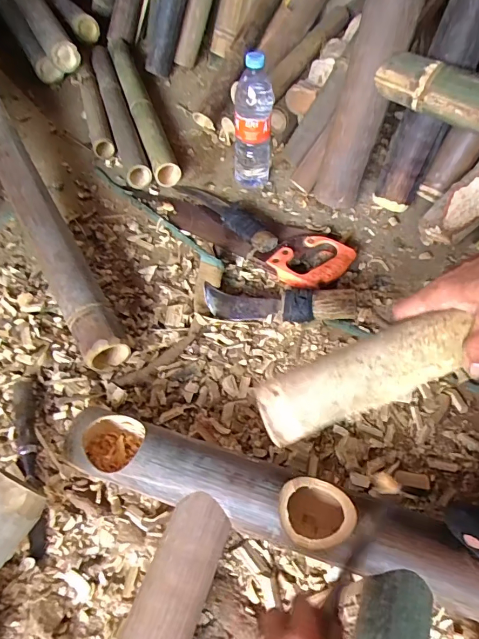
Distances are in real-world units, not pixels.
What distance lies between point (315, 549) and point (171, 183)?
707mm

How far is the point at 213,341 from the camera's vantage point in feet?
2.08

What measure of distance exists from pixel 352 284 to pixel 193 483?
1.326ft

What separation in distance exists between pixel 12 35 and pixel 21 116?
30.1 cm

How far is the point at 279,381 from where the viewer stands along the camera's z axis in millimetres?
417

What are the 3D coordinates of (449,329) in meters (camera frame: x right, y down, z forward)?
(0.194, 0.009, 0.387)

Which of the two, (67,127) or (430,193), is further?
(67,127)

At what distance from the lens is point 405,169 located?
698 millimetres

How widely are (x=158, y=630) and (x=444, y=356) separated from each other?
364mm

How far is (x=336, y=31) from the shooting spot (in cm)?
99.8

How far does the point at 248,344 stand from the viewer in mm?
630

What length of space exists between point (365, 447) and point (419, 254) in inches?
14.21

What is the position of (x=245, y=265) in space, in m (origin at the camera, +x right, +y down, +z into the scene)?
(0.010, -0.094, 0.723)

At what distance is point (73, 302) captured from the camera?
612mm

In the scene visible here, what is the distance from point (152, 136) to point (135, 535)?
74.6 cm

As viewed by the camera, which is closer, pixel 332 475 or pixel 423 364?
pixel 423 364

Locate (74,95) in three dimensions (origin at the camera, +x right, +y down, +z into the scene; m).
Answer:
(-0.433, -0.586, 1.094)

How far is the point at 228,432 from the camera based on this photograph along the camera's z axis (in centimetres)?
55.7

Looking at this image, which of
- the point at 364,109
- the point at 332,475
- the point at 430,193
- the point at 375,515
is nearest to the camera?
the point at 375,515

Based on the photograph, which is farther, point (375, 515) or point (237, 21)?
point (237, 21)

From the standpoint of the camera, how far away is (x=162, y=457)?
1.526 feet

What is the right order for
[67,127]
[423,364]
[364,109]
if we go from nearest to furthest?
[423,364] < [364,109] < [67,127]

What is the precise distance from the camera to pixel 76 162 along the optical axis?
0.93 metres
